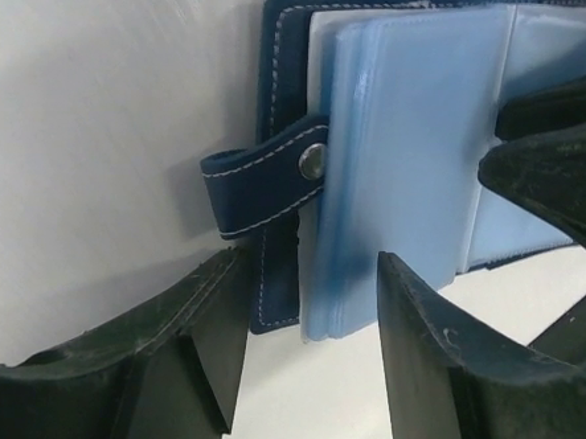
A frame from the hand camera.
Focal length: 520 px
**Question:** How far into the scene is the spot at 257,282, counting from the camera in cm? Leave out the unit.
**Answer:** 15

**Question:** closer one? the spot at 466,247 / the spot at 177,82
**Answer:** spot at 177,82

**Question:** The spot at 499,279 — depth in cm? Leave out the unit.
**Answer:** 22

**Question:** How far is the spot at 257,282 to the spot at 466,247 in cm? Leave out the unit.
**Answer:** 8

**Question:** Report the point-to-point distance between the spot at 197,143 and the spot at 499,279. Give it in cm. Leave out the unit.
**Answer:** 15

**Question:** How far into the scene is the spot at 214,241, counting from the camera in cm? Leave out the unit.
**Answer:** 15

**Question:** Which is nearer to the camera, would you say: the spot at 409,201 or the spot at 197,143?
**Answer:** spot at 197,143

